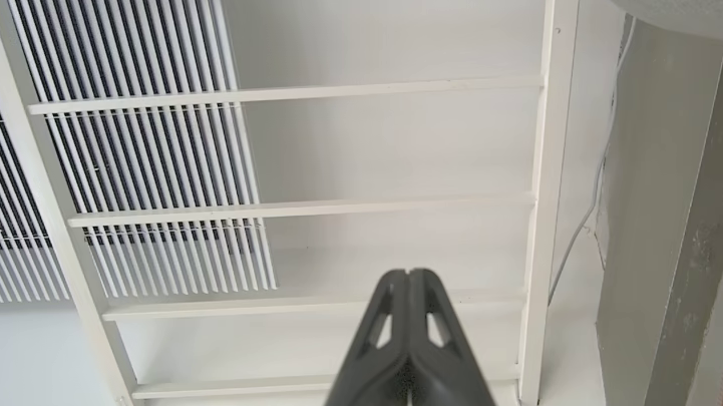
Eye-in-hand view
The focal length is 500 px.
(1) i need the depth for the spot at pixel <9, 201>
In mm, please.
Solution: About 1063 millimetres from the camera.
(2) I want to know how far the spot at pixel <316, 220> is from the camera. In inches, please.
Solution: The spot at pixel <316, 220> sits about 43.4 inches away.
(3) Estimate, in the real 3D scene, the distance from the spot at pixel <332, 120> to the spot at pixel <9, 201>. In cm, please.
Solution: My estimate is 69.8 centimetres.
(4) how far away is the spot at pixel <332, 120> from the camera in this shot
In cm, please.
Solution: Close to 102.2 centimetres.
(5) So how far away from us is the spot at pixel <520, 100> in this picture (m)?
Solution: About 0.986 metres.
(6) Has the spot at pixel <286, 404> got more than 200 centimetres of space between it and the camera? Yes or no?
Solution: No.
